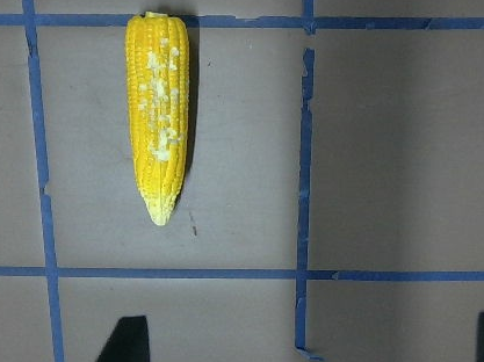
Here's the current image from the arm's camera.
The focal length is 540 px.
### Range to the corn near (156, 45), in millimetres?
~423 millimetres

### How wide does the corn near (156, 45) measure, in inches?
~1.8 inches

